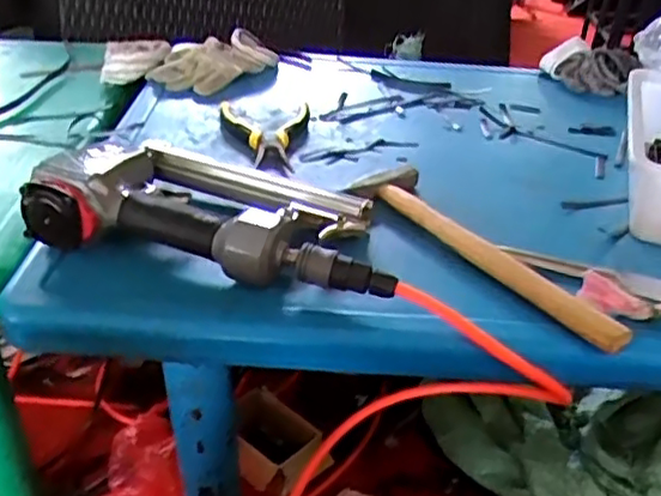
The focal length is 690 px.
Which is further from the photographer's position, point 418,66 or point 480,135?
point 418,66

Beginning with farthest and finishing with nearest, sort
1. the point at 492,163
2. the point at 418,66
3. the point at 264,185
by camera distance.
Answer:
1. the point at 418,66
2. the point at 492,163
3. the point at 264,185

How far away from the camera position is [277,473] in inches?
35.53

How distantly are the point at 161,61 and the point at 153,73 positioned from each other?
41mm

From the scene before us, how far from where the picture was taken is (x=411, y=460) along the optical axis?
1.10 m

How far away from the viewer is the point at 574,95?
948mm

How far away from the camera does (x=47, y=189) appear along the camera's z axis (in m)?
0.51

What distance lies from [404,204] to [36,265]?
1.010ft

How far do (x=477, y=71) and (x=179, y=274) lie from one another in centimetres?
60.2

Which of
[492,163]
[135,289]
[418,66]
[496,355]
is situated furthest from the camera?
[418,66]

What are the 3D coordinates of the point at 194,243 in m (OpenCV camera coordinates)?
(-0.102, -0.003, 0.523)

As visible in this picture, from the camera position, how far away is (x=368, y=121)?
81.8 centimetres

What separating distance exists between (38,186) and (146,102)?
32.6cm

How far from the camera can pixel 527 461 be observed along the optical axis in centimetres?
91.4

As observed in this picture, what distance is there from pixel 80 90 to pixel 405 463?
0.73m

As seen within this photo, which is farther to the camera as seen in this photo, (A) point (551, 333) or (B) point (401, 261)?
(B) point (401, 261)

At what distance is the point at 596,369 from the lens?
48.7 centimetres

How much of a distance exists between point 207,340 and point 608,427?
65.4cm

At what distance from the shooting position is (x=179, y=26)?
1.52 metres

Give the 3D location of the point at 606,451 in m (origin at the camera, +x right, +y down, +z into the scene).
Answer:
(0.372, 0.273, 0.934)

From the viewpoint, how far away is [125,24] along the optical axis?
4.752 feet

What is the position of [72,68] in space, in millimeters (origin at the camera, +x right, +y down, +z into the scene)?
(-347, -241, 934)
